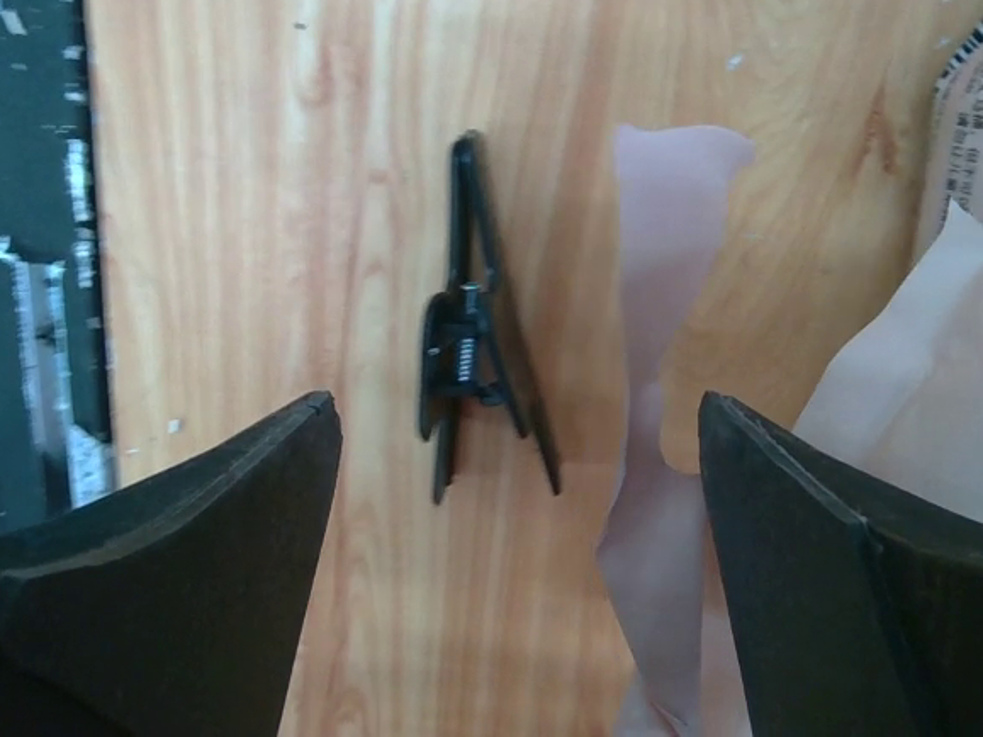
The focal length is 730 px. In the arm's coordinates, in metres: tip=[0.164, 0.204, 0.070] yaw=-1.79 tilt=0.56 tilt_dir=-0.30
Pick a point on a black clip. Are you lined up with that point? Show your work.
Black clip: at (472, 321)
Going straight down, the gripper lands at: (488, 364)
Error right in the image ≈ -0.003 m
Error up in the image ≈ 0.011 m
Image right, in the arm's axes = (cos(yaw), sin(yaw)) = (cos(-1.79), sin(-1.79)) = (-0.217, -0.976)
Image up, in the arm's axes = (-sin(yaw), cos(yaw)) = (0.976, -0.217)
Move = error right × image right + error up × image up = -0.003 × (-0.217, -0.976) + 0.011 × (0.976, -0.217) = (0.011, 0.001) m
Target = tip + move = (0.164, 0.204) + (0.011, 0.001) = (0.175, 0.205) m
Length of the move = √(0.011² + 0.001²) = 0.011 m
Lined up (within 0.02 m)? 0.011 < 0.02, so yes
